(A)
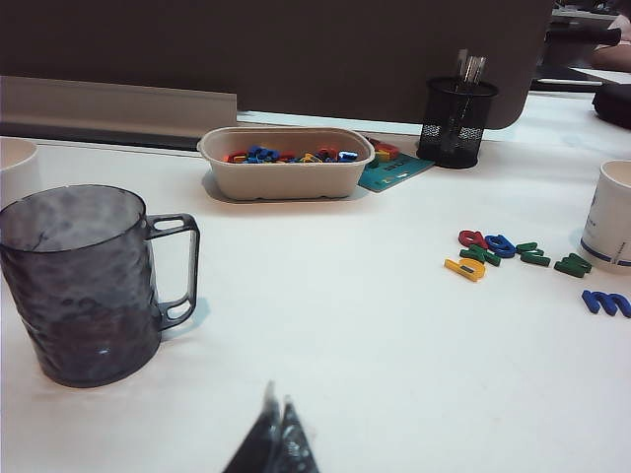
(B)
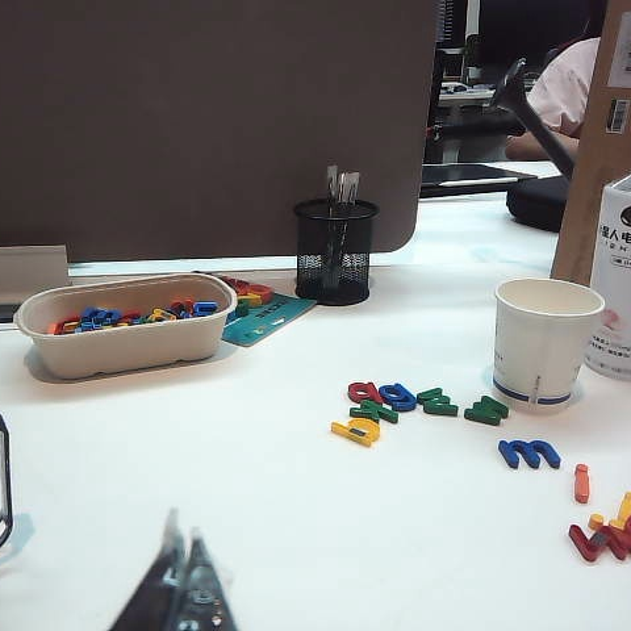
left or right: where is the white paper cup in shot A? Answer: right
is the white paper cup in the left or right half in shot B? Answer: right
